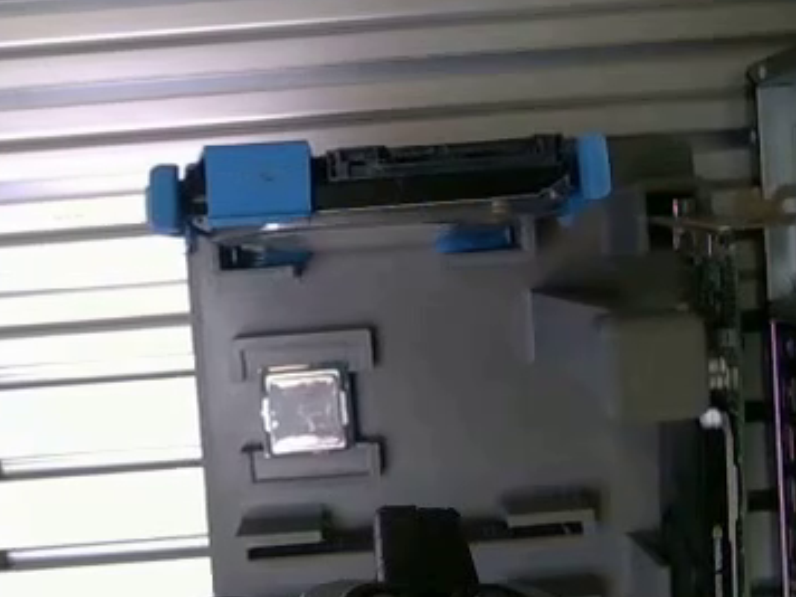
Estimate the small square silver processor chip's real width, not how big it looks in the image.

3.5 cm.

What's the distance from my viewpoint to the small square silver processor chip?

36.0 cm.

